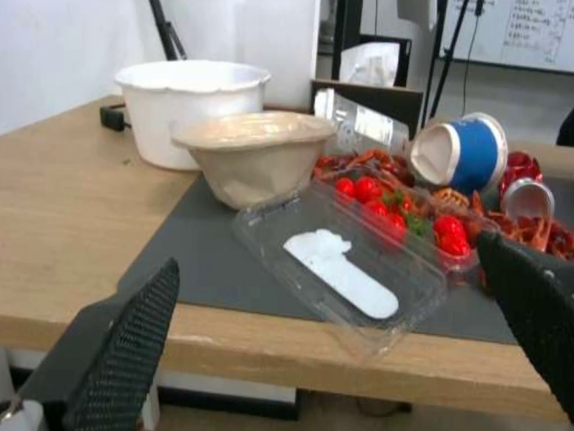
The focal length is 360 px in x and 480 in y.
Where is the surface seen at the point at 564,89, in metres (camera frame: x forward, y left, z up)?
(2.652, -2.108, 0.713)

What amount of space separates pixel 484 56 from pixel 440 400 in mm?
2634

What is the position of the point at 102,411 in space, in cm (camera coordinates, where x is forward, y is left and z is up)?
(7.5, 3.8, -3.1)

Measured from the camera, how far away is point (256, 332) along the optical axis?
0.834 feet

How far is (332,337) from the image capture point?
10.04 inches

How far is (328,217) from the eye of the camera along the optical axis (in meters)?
0.375

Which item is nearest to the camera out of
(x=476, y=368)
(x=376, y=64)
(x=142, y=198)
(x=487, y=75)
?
(x=476, y=368)

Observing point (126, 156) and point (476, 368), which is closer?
point (476, 368)

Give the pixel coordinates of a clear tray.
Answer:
(354, 274)

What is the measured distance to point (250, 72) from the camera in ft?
1.967

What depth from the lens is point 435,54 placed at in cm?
215.4

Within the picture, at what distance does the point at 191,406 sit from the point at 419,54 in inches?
90.08

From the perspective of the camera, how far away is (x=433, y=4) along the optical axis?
45.74 inches

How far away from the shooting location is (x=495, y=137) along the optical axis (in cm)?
44.3

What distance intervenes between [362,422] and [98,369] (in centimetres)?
117.1

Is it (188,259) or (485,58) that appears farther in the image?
(485,58)

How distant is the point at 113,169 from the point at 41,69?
542mm

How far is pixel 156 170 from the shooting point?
0.490 meters
